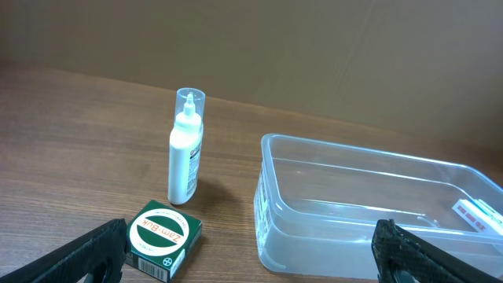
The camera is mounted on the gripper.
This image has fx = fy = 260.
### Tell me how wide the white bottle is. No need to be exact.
3 centimetres.

